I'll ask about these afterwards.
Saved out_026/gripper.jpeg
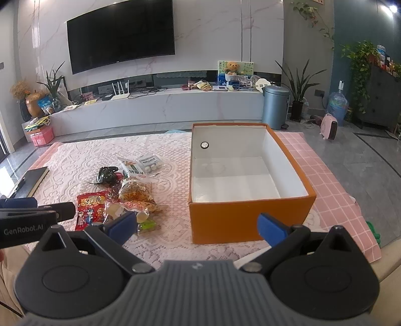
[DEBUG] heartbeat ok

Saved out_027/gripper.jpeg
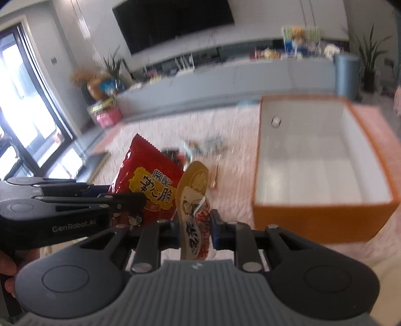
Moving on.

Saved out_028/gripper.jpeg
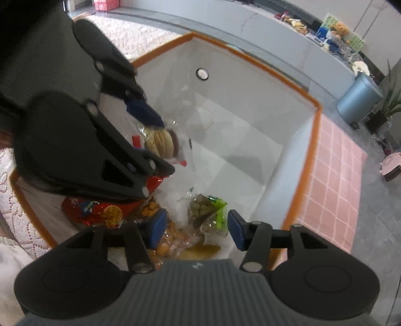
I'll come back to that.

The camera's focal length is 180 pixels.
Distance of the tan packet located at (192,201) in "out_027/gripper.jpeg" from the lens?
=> 12.8 cm or so.
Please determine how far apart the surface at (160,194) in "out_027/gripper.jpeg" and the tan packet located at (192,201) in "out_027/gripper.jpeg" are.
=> Close to 8.0 cm.
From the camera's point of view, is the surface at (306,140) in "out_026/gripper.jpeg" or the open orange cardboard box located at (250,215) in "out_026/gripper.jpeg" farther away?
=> My answer is the surface at (306,140) in "out_026/gripper.jpeg".
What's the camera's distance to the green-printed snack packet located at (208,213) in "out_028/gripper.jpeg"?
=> 20.3 cm, roughly.
